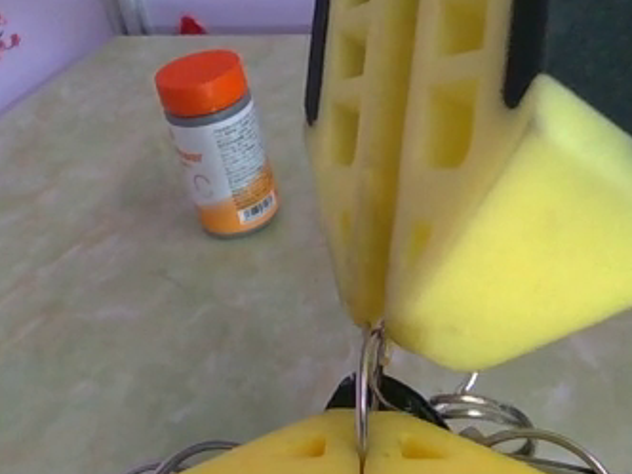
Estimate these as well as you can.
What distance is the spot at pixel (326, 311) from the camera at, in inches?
16.2 in.
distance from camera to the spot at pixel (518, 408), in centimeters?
33.5 cm.
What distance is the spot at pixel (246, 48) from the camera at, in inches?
29.0 in.
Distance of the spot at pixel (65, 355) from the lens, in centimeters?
42.4 cm.
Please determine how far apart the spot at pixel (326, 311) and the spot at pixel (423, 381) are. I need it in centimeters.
7.5 cm.
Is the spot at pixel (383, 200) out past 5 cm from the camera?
Yes.
